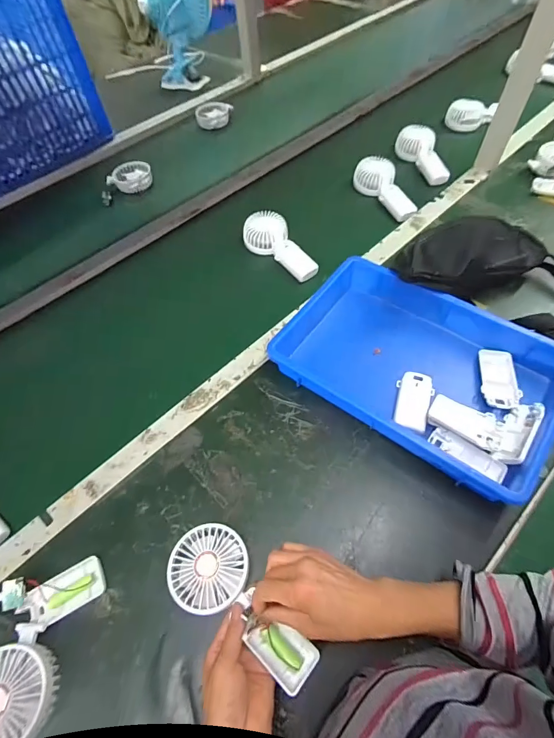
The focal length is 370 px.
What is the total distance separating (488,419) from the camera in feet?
1.638

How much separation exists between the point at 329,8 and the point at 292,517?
2.439 m

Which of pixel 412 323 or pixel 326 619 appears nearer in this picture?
pixel 326 619

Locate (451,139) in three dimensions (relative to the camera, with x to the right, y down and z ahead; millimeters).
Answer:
(476, -625, 1010)

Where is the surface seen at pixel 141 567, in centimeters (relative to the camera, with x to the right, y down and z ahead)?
(-16.6, 24.3, 45.3)

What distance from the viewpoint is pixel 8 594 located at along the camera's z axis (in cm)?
42.8

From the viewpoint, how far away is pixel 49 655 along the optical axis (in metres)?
0.393

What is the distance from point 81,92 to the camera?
0.933m

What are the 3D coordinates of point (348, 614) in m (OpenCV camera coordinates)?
(0.065, 0.224, 0.338)

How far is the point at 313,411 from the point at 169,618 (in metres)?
0.310

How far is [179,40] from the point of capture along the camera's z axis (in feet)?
3.725

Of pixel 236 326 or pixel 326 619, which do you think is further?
pixel 236 326

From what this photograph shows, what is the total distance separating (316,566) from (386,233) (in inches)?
25.41

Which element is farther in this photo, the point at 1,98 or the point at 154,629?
the point at 1,98

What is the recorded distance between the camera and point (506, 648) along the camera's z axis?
0.330 metres

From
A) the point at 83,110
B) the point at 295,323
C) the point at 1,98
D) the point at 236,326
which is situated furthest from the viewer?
the point at 83,110

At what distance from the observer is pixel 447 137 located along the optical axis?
1.011m

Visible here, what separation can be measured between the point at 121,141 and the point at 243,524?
104.6 cm

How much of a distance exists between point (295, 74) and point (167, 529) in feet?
5.156

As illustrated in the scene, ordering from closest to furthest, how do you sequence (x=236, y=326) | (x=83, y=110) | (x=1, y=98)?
(x=236, y=326) → (x=1, y=98) → (x=83, y=110)

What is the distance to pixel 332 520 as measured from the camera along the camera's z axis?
469 mm

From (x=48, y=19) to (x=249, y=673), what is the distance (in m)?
1.252

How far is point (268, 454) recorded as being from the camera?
51.7 centimetres
